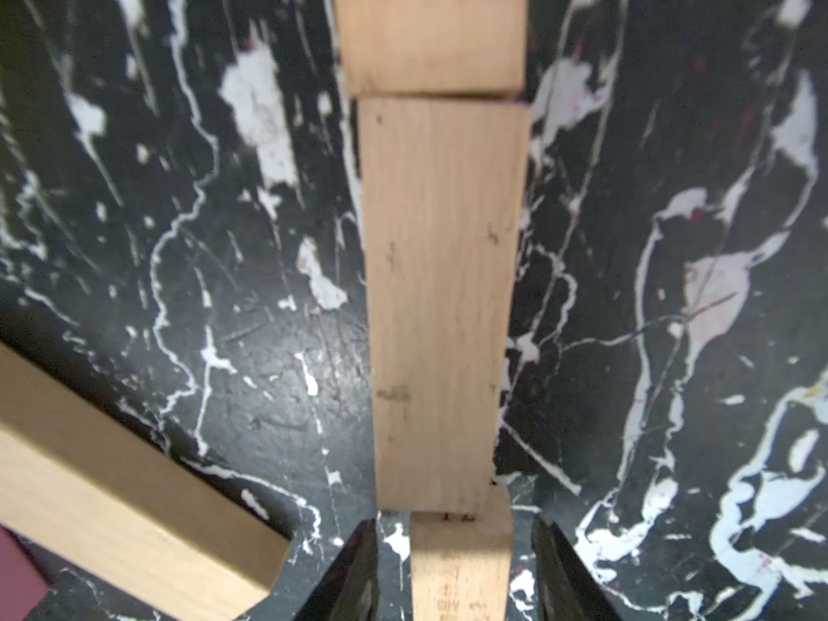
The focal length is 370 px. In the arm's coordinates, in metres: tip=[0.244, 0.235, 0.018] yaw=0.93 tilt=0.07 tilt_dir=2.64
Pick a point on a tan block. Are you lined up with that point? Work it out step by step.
Tan block: at (458, 594)
Spot straight below the gripper: (461, 538)
Offset right in the image ~ 0.000 m
Offset up in the image ~ -0.005 m
Image right, in the arm's axes = (cos(yaw), sin(yaw)) = (cos(0.93), sin(0.93)) = (0.598, 0.802)
Image up, in the arm's axes = (-sin(yaw), cos(yaw)) = (-0.802, 0.598)
Move = offset right * image right + offset up * image up = 0.000 * (0.598, 0.802) + (-0.005) * (-0.802, 0.598) = (0.004, -0.003) m
New position = tip + move = (0.244, 0.235) + (0.004, -0.003) = (0.248, 0.232) m
Distance to move = sqrt(0.004**2 + (-0.003)**2) = 0.005 m
Lined up (within 0.02 m)? 0.005 < 0.02, so yes
